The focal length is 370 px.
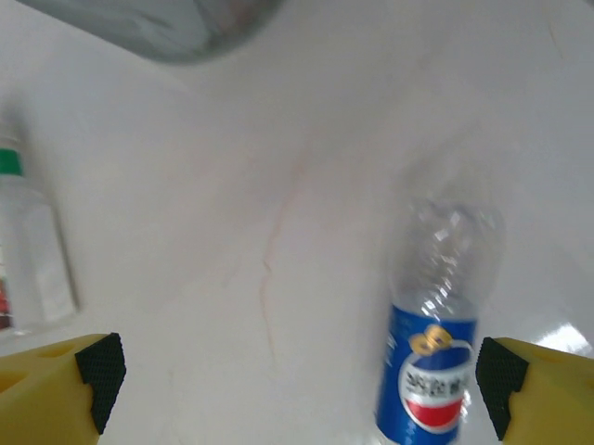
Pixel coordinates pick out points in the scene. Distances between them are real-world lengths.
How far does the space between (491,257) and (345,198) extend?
10.4cm

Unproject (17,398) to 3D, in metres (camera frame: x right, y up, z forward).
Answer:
(-0.047, -0.030, 0.061)

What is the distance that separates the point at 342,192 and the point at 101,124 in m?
0.238

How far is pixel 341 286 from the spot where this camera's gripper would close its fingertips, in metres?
0.181

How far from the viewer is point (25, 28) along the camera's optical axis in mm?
365

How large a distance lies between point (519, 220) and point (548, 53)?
104mm

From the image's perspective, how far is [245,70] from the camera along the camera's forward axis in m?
0.289

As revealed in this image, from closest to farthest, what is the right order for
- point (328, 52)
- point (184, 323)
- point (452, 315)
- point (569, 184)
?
point (452, 315), point (569, 184), point (328, 52), point (184, 323)

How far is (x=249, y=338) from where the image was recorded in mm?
298

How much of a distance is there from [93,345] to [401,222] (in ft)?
0.697

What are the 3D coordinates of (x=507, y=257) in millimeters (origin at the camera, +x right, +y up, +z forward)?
(137, -22, 234)

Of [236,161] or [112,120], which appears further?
[112,120]

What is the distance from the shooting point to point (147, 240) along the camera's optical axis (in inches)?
12.88

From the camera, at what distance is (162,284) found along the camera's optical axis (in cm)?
32.4

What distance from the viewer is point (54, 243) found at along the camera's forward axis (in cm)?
35.8

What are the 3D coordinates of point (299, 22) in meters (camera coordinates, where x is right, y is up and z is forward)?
(0.003, 0.151, 0.273)

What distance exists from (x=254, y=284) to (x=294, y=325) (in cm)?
4.6

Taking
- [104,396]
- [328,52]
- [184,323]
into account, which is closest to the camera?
[104,396]

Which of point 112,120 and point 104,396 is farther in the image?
point 112,120

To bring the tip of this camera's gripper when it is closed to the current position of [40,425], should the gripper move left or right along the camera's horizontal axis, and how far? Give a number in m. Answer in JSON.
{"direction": "left", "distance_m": 0.048}

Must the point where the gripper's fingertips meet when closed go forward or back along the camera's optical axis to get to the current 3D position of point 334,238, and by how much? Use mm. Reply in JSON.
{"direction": "forward", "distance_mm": 177}

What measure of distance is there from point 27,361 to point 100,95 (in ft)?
1.075

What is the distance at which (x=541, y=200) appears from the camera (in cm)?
22.7

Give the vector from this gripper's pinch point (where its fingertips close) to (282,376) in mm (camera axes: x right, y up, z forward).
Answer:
(-11, -89, 195)

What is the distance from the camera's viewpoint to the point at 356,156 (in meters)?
0.263

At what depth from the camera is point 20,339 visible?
1.270ft
